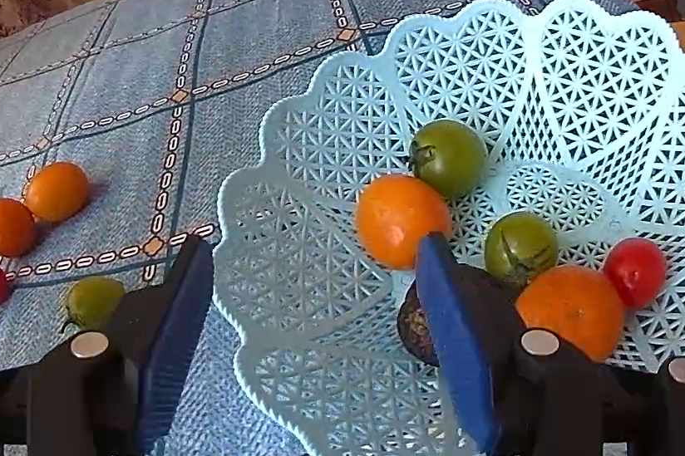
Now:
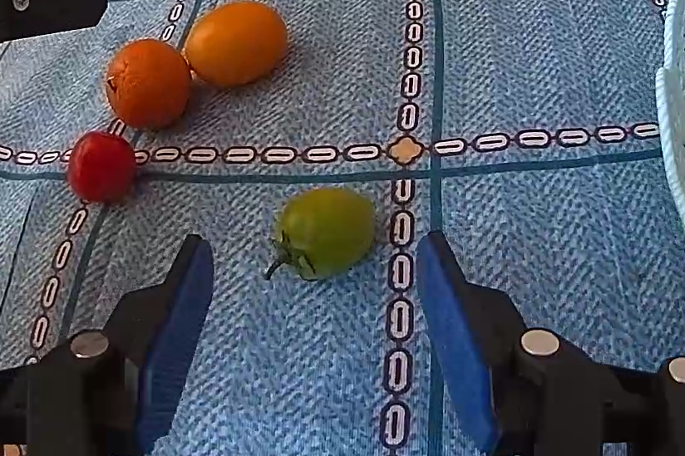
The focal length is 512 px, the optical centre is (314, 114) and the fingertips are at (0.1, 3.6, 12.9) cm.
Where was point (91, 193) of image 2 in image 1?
out of view
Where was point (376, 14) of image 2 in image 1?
[148, 152]
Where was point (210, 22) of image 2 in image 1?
[37, 180]
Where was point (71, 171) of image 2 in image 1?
out of view
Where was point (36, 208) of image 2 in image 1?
out of view
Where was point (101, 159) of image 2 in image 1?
out of view
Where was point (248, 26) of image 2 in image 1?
[60, 179]
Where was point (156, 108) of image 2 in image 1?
[12, 242]
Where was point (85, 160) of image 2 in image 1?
out of view
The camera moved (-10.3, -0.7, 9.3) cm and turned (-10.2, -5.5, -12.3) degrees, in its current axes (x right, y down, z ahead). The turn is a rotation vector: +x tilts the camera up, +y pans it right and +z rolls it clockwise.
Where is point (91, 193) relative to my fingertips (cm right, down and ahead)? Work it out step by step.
Same point in image 1: out of view, so can't triangulate
Estimated depth ≈ 18.0 cm
Right of the camera ≈ -8.5 cm
Down from the camera ≈ 3.0 cm
Offset = (right, down, depth) - fingertips = (-8.5, 3.0, 18.0) - (0.1, 3.6, 12.9) = (-8.6, -0.6, 5.1) cm
Between the fingers? no
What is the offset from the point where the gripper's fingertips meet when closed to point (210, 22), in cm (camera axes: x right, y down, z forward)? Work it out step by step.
Same point in image 1: (37, 180)
Lens distortion: too large to triangulate
Estimated depth ≈ 20.8 cm
Right of the camera = (x - centre x) · depth / focal length = (210 - 314) · 20.8 / 512 = -4.2 cm
Down from the camera = (y - centre y) · depth / focal length = (22 - 114) · 20.8 / 512 = -3.7 cm
Offset = (right, down, depth) - fingertips = (-4.2, -3.7, 20.8) - (0.1, 3.6, 12.9) = (-4.3, -7.3, 7.9) cm
Between the fingers? no
